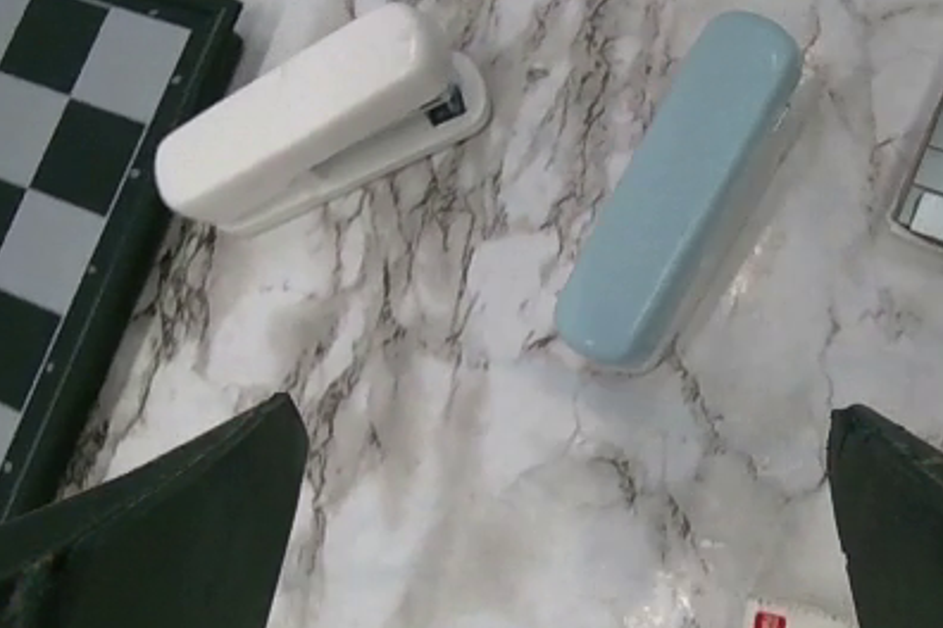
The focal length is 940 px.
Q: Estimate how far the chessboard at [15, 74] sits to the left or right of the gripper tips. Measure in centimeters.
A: 20.6 centimeters left.
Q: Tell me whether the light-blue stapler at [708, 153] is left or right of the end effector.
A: Right, judging by the image.
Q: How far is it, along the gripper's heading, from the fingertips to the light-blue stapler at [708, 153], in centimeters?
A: 11.3 centimeters more.
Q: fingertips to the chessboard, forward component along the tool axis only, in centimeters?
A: 20.0 centimeters ahead.
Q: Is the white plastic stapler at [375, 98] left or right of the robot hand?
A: Left, I think.
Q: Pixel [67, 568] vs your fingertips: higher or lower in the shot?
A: Pixel [67, 568] is lower in the shot.
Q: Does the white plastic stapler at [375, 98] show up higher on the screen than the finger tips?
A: Yes.
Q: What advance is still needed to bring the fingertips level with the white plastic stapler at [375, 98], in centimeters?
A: Approximately 14.2 centimeters.
